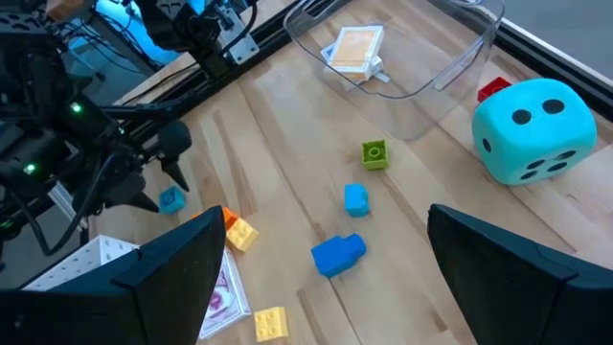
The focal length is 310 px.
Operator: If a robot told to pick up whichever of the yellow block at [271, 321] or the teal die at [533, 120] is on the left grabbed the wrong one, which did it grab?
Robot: the teal die
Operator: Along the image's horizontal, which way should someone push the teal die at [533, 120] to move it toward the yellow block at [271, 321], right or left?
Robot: left
